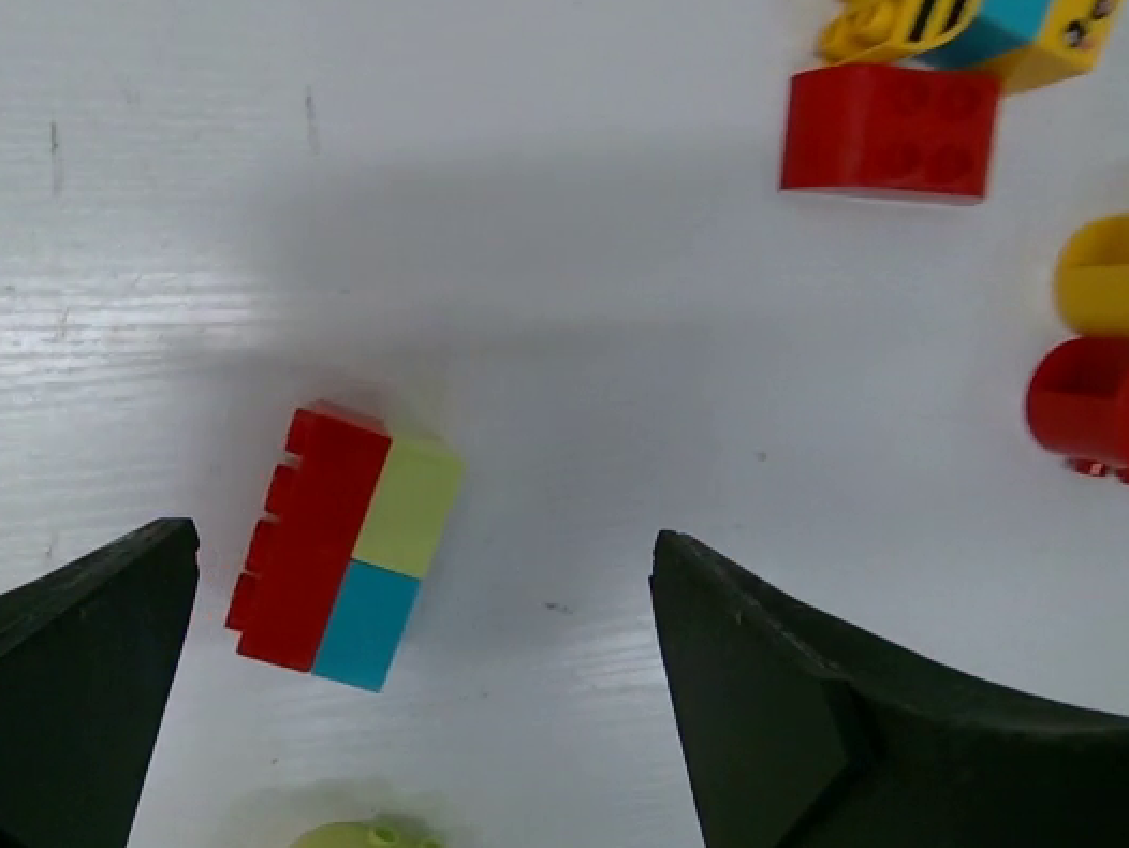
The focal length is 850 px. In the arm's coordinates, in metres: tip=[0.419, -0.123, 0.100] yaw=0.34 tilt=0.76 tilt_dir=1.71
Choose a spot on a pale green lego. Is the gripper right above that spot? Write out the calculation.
Pale green lego: pixel (421, 475)
Where the gripper would land: (385, 487)
Gap right in the image ≈ 0.010 m
Gap up in the image ≈ 0.003 m
Image right, in the arm's axes = (cos(yaw), sin(yaw)) = (cos(0.34), sin(0.34)) = (0.943, 0.333)
Image up, in the arm's axes = (-sin(yaw), cos(yaw)) = (-0.333, 0.943)
Move = gap right · image right + gap up · image up = 0.010 · (0.943, 0.333) + 0.003 · (-0.333, 0.943) = (0.008, 0.006) m
Goal = tip + move = (0.419, -0.123) + (0.008, 0.006) = (0.427, -0.117) m
Distance to move = √(0.008² + 0.006²) = 0.010 m
Lined up (within 0.02 m)? 0.010 < 0.02, so yes
